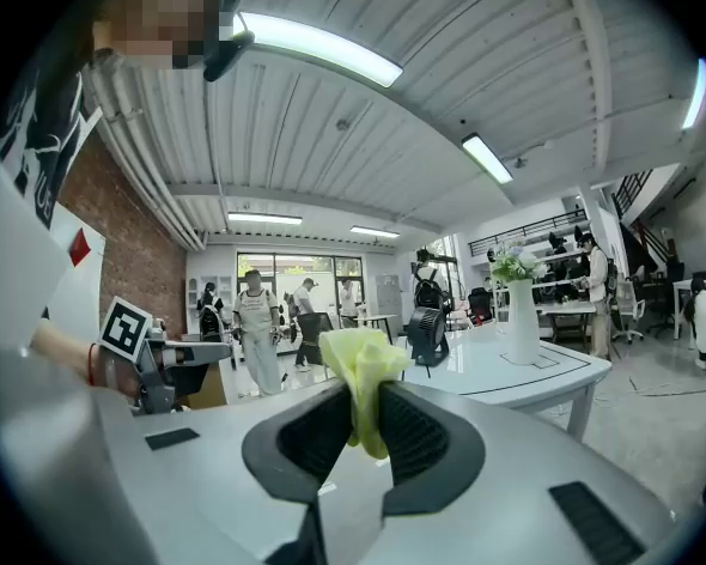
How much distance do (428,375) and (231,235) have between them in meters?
4.73

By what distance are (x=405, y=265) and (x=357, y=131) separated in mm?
4363

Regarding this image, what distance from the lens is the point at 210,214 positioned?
9.430 ft

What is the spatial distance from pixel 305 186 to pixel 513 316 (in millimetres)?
3005

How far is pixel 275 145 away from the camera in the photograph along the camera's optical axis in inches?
69.77

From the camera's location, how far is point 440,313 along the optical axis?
1.838 ft

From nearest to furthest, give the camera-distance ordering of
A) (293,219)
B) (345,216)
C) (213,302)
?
(213,302), (293,219), (345,216)

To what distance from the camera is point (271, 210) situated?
10.371ft

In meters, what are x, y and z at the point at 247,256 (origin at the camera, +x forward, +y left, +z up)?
(4.163, 2.634, 0.652)

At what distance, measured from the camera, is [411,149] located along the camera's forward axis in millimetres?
1958

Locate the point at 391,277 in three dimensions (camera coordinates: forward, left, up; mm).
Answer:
(5247, -1152, 164)

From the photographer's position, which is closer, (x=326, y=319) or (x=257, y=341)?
(x=257, y=341)

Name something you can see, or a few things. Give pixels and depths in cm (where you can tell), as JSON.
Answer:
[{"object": "desk", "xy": [524, 364], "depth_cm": 34.5}, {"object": "yellow cloth", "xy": [361, 351]}, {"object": "vase", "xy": [521, 323], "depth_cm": 37.0}, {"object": "fan", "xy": [428, 328], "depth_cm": 52.1}]

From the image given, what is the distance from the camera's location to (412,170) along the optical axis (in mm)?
2372

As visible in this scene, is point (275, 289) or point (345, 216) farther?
point (275, 289)

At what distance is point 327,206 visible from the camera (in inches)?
116.99

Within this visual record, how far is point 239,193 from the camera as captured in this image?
2.32 meters

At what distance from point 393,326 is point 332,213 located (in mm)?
3470
